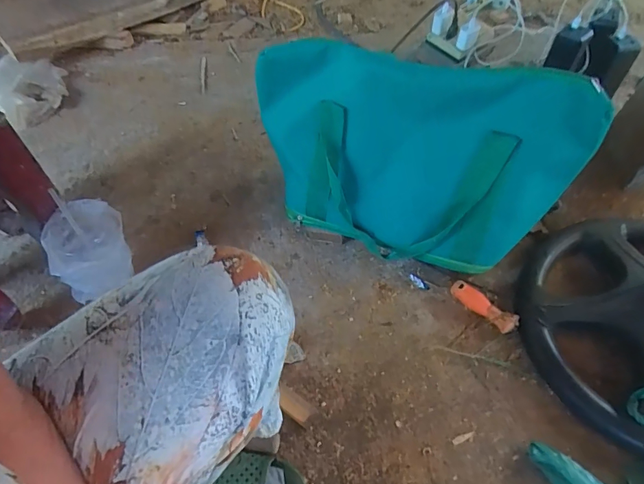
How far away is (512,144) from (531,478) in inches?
17.81

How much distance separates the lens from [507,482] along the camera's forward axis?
54.3 cm

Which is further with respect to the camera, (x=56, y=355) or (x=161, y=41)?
(x=161, y=41)

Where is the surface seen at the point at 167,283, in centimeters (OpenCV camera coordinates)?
(-10.8, 2.9, 28.6)

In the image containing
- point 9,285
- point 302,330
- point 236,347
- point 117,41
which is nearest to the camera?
point 236,347

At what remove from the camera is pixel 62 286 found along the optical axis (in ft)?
2.41

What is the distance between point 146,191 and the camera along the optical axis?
85.2cm

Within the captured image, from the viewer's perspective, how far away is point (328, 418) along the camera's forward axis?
0.59 m

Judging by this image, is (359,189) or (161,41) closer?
(359,189)

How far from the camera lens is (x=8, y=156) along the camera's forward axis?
565mm

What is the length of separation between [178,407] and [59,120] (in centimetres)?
98.4

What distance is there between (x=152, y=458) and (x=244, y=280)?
0.14 m

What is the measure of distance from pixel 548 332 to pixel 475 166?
0.28 metres

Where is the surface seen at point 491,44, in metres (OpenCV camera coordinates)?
(0.416, -0.484, 1.042)

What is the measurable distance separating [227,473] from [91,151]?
75.9 centimetres

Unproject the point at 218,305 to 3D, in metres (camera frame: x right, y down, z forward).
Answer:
(-0.069, 0.042, 0.273)

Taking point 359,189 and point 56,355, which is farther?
point 359,189

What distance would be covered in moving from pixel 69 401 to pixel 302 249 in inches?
20.02

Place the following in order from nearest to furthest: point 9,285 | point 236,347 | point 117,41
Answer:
point 236,347 → point 9,285 → point 117,41

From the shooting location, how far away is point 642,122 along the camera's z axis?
2.503 feet

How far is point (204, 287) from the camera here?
0.28 m

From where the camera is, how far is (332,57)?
59.3 centimetres

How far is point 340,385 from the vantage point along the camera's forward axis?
614mm
